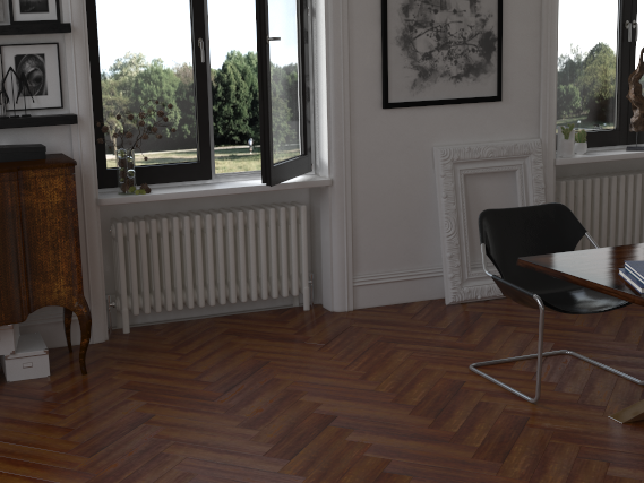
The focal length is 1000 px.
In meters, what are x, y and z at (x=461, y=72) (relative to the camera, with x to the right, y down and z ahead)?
(0.92, -1.13, 6.85)

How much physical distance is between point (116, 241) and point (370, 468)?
2704mm

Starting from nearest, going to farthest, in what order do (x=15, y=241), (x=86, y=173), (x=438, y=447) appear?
(x=438, y=447)
(x=15, y=241)
(x=86, y=173)

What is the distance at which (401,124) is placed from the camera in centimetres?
675

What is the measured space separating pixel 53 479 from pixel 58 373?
146 cm

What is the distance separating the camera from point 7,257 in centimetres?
520

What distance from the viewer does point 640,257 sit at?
187 inches

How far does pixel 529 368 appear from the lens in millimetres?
5572

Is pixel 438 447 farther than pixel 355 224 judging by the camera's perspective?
No

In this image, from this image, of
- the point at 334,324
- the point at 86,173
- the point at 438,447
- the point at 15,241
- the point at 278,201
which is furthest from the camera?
the point at 278,201

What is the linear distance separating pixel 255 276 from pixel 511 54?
7.57 ft

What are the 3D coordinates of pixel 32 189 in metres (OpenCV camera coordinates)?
(-1.55, -0.28, 5.24)

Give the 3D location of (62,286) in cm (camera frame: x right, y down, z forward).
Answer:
(-142, 25, 539)

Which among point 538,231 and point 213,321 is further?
point 213,321

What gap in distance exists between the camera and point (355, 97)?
659 centimetres

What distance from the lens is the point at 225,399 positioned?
5.13m

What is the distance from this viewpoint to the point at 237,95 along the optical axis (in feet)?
32.0

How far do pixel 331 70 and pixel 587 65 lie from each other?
2187mm

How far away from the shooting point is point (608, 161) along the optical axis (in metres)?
7.66

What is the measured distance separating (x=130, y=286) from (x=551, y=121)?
123 inches

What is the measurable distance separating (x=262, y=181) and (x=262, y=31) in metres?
0.90

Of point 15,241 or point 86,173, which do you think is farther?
point 86,173

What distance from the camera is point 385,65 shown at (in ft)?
21.7
